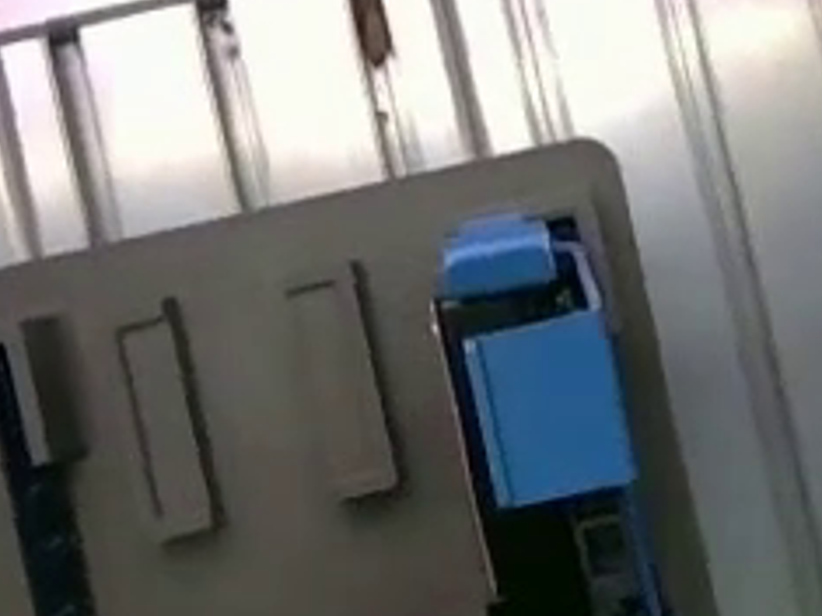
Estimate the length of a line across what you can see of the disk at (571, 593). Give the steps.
Actual span ≈ 2.6 cm
Edges: (491, 610), (655, 576)
Span in pixels = √((655 - 491)² + (610 - 576)²) = 167 px
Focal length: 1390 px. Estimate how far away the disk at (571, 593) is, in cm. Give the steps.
Distance = focal length × actual span / span in pixels = 1390 × 2.6 / 167 = 21.6 cm
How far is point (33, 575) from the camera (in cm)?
32.8
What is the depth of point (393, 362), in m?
0.352
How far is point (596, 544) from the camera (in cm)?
21.0
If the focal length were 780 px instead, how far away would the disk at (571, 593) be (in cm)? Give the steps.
Distance = focal length × actual span / span in pixels = 780 × 2.6 / 167 = 12.1 cm
